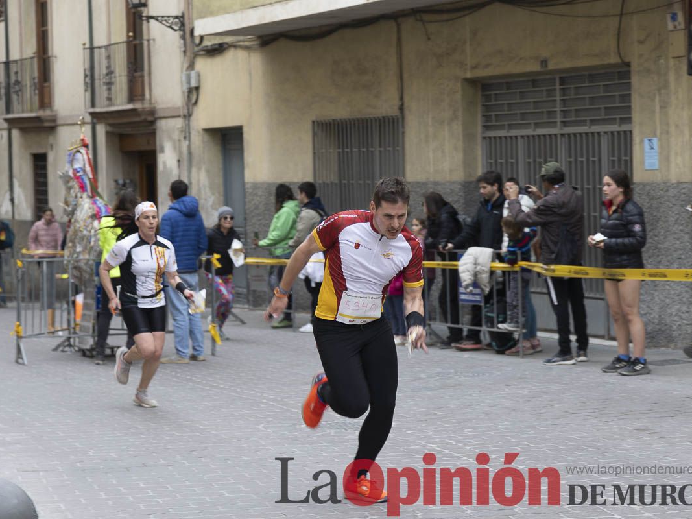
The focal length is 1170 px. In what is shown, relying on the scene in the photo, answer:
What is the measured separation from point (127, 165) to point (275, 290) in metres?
18.1

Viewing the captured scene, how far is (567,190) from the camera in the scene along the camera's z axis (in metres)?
11.6

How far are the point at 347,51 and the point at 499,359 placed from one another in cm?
675

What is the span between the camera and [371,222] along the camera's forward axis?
6.54 m

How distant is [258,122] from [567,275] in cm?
903

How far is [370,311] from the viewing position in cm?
655

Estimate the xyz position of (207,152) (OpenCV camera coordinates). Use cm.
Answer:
(-249, -192, 2098)

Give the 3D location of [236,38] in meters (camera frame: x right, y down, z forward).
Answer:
(-1.85, -3.72, 19.73)

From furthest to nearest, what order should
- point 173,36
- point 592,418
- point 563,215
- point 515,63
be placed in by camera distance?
1. point 173,36
2. point 515,63
3. point 563,215
4. point 592,418

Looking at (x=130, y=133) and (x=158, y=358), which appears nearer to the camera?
(x=158, y=358)

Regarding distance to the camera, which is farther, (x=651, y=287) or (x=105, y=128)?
(x=105, y=128)

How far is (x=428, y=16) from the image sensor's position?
1550 cm

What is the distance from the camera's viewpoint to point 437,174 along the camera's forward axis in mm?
15557

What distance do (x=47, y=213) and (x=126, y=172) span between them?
2.47 meters

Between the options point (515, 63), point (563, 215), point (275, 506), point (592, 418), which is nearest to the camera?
point (275, 506)

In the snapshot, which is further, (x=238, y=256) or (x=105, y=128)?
(x=105, y=128)

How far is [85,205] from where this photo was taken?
13924 millimetres

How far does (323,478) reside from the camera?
7144 millimetres

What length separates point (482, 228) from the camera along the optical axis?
12.7 meters

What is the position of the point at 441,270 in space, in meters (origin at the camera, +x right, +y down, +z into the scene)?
(1.07, 0.12, 13.13)

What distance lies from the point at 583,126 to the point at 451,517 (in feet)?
26.7

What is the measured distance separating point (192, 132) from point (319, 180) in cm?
391

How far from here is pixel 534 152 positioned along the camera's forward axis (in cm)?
1423
